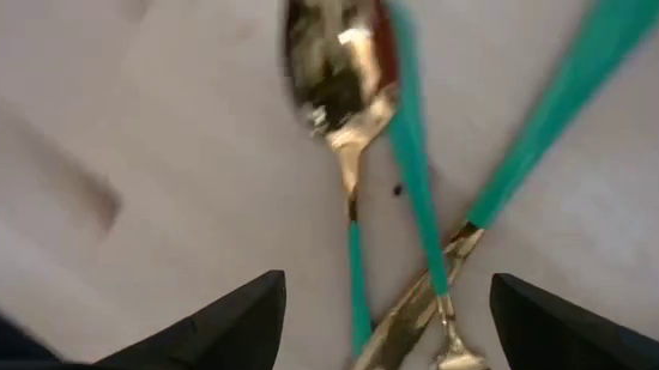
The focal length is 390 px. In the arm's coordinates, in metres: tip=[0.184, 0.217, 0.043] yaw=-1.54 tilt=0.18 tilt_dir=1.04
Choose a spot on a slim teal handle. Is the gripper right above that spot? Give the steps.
Slim teal handle: pixel (618, 22)
Going straight down, the gripper lands at: (397, 233)
Gap right in the picture ≈ 0.072 m
Gap up in the picture ≈ 0.078 m
Picture right, in the arm's axes = (cos(yaw), sin(yaw)) = (cos(-1.54), sin(-1.54)) = (0.031, -1.000)
Picture up, in the arm's axes = (-sin(yaw), cos(yaw)) = (1.000, 0.031)
Move = gap right * picture right + gap up * picture up = 0.072 * (0.031, -1.000) + 0.078 * (1.000, 0.031) = (0.080, -0.070) m
New position = tip + move = (0.184, 0.217) + (0.080, -0.070) = (0.264, 0.147) m
Distance to move = sqrt(0.080^2 + (-0.070)^2) = 0.106 m
Lined up (within 0.02 m)? 0.106 >= 0.02, so no
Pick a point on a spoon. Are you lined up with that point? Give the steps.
Spoon: pixel (339, 34)
Going straight down, the gripper lands at: (397, 233)
Gap right in the picture ≈ -0.023 m
Gap up in the picture ≈ 0.074 m
Picture right, in the arm's axes = (cos(yaw), sin(yaw)) = (cos(-1.54), sin(-1.54)) = (0.031, -1.000)
Picture up, in the arm's axes = (-sin(yaw), cos(yaw)) = (1.000, 0.031)
Move = gap right * picture right + gap up * picture up = -0.023 * (0.031, -1.000) + 0.074 * (1.000, 0.031) = (0.073, 0.025) m
New position = tip + move = (0.184, 0.217) + (0.073, 0.025) = (0.257, 0.242) m
Distance to move = sqrt(0.073^2 + 0.025^2) = 0.077 m
Lined up (within 0.02 m)? 0.077 >= 0.02, so no
